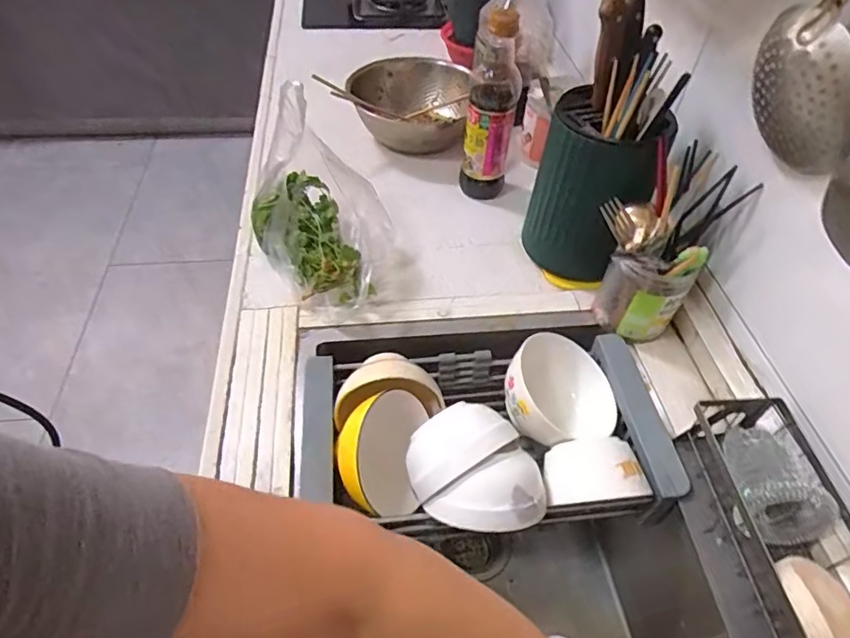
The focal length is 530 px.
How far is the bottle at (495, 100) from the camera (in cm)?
78.4
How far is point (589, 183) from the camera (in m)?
0.66
